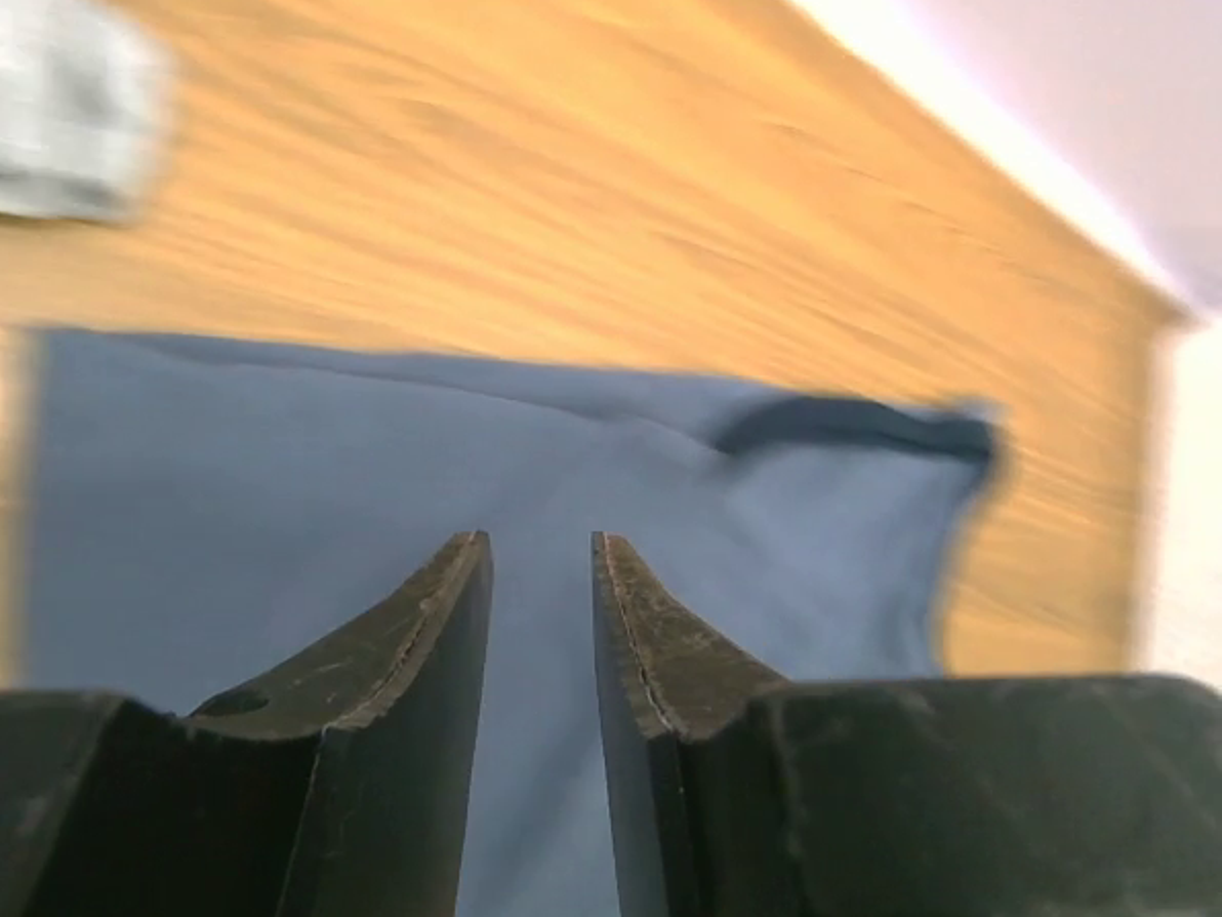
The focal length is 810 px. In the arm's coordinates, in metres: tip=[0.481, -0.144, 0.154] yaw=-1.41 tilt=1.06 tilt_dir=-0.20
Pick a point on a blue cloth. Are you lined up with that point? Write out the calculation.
Blue cloth: at (234, 495)
Where the gripper would land if it went straight down: (337, 534)
Error right in the image ≈ -0.032 m
Error up in the image ≈ 0.013 m
Image right, in the arm's axes = (cos(yaw), sin(yaw)) = (cos(-1.41), sin(-1.41)) = (0.160, -0.987)
Image up, in the arm's axes = (-sin(yaw), cos(yaw)) = (0.987, 0.160)
Move = error right · image right + error up · image up = -0.032 · (0.160, -0.987) + 0.013 · (0.987, 0.160) = (0.008, 0.034) m
New position = tip + move = (0.481, -0.144) + (0.008, 0.034) = (0.489, -0.110) m
Distance to move = √(0.008² + 0.034²) = 0.035 m
Lined up (within 0.02 m)? 0.035 ≥ 0.02, so no
